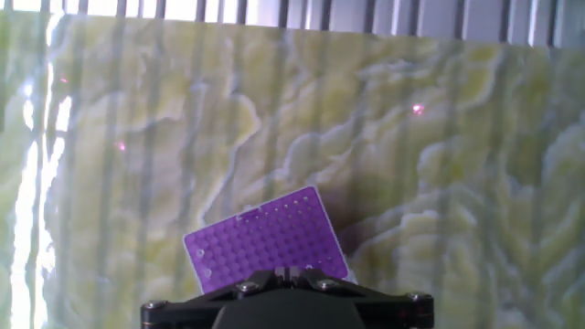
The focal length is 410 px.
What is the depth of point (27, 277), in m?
0.41
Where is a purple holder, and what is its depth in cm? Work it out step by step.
Position in the image: (279, 234)
Endpoints: (199, 281), (331, 230)
Size in pixels = √((331 - 199)² + (281 - 230)²) = 142 px
Physical size ≈ 11.8 cm
Distance = focal length · physical size / size in pixels = 410 · 11.8 / 142 = 34.1 cm
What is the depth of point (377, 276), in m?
0.38
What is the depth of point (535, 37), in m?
0.36
